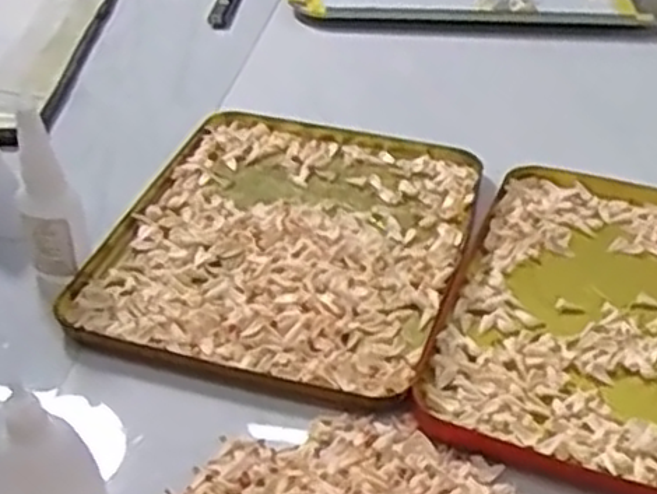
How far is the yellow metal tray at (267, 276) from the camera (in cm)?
55.1
